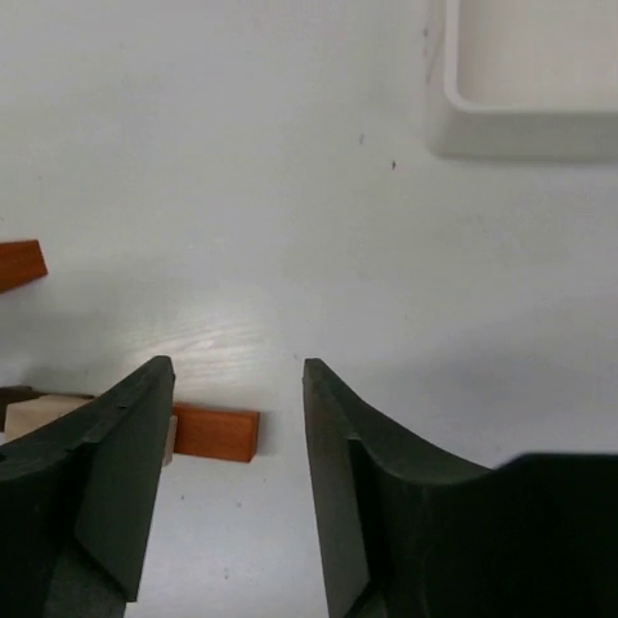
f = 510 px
The forward offset of the white tray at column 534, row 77 from the gripper's fingertips along the gripper's axis is 10 inches.
Relative to the end effector, the white tray falls on the right.
The axial distance from the jaws to the reddish-brown block at column 3, row 267 is 7 inches.
